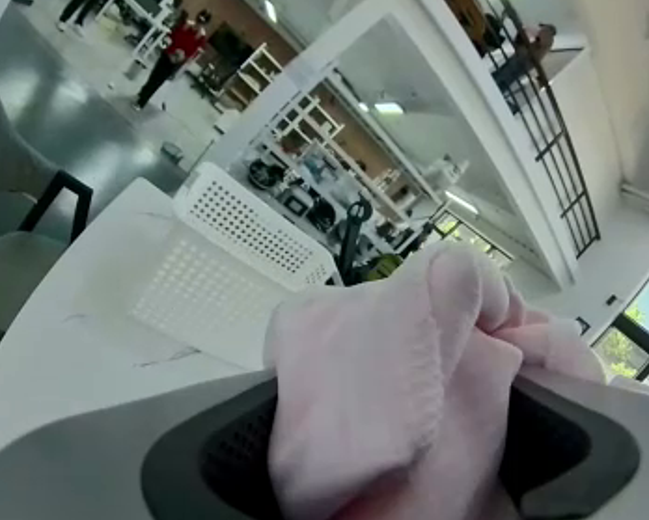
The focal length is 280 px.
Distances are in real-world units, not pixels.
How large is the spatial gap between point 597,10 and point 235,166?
5.07 meters

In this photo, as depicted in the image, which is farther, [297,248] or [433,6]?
[433,6]

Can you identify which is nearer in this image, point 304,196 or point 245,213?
point 245,213

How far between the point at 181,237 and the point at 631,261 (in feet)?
20.00

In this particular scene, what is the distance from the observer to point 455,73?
2.18 meters

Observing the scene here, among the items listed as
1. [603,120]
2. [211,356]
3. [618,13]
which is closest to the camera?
[211,356]

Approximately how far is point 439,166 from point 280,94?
6.102ft

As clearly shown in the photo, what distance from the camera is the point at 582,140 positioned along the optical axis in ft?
9.56

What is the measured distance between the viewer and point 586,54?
2.23m

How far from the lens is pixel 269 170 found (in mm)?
2814

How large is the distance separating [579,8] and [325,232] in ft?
15.56

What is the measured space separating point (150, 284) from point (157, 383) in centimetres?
14.3

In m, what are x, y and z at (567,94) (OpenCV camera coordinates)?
(3.280, -2.300, 2.546)

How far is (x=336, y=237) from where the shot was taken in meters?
3.27

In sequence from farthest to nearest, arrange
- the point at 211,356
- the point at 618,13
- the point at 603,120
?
the point at 603,120
the point at 618,13
the point at 211,356

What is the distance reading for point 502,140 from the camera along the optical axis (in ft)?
8.34

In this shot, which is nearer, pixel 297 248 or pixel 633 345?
pixel 297 248

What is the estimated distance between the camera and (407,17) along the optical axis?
6.296ft

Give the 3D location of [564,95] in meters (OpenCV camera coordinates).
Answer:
(3.203, -2.256, 2.560)

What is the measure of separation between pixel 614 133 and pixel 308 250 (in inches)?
223.99

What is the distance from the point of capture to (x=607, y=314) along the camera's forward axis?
3196mm

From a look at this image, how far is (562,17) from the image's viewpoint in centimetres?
229.3

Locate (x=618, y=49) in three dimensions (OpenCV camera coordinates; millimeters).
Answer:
(4023, -3001, 1930)
